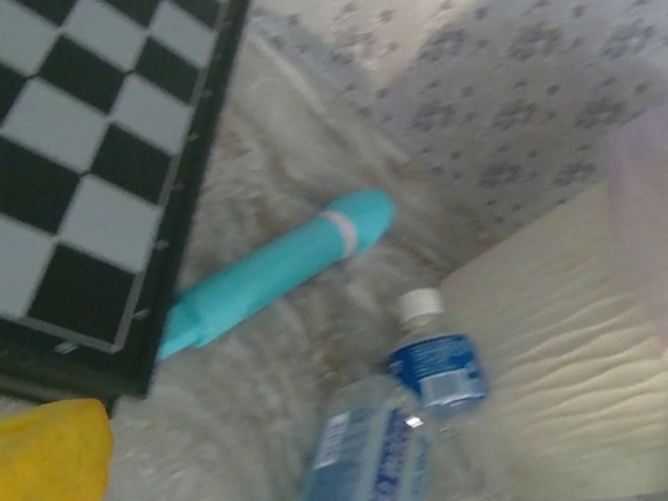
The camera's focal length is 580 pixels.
Which is closest to the camera between the checkerboard at [44, 154] and the teal wand at [279, 279]?
the checkerboard
Which is closest to the camera between the spot at [27, 48] and the spot at [626, 38]?
the spot at [27, 48]
Which is closest to the camera between the spot at [8, 324] and the spot at [385, 83]?
the spot at [8, 324]
Which is closest to the camera between the spot at [265, 127] and the spot at [180, 308]?
the spot at [180, 308]
Camera-to-spot at [237, 311] range?
approximately 32.9 cm
